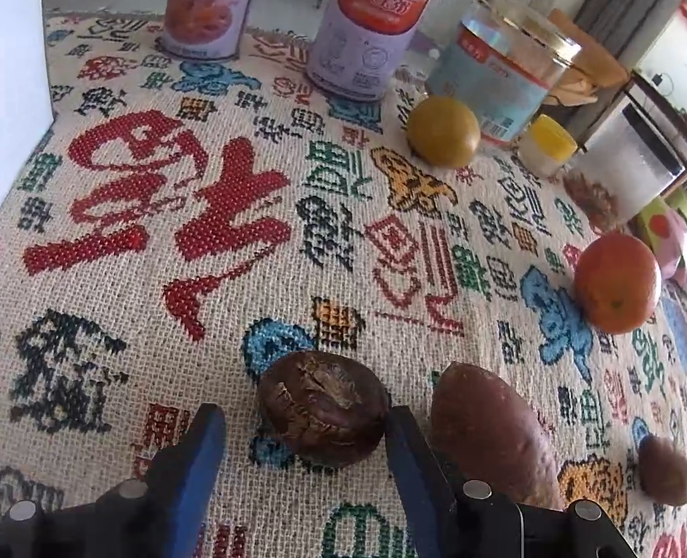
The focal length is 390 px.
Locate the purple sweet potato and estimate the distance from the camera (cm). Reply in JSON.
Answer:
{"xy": [495, 440], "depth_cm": 12.2}

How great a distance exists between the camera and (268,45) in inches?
11.34

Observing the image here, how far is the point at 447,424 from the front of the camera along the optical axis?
130mm

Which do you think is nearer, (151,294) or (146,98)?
(151,294)

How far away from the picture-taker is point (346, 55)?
24.0cm

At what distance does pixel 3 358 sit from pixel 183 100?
17.9cm

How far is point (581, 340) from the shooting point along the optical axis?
22.8cm

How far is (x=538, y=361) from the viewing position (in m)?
0.20

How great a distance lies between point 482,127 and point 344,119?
0.11 meters

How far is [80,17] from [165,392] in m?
0.37

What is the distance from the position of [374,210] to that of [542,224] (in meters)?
0.16

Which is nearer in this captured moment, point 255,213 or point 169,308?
point 169,308

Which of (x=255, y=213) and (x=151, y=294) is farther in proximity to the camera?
(x=255, y=213)

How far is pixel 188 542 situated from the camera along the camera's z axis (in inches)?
2.53

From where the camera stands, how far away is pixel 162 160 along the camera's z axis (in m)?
0.18

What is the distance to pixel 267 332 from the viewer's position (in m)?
0.15

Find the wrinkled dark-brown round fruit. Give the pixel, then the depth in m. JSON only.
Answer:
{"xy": [322, 409], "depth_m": 0.115}

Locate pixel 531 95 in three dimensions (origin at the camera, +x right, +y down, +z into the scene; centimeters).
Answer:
(14.4, -14.1, 24.9)

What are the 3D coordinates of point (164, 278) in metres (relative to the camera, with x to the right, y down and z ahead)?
(-0.071, -0.001, 0.145)
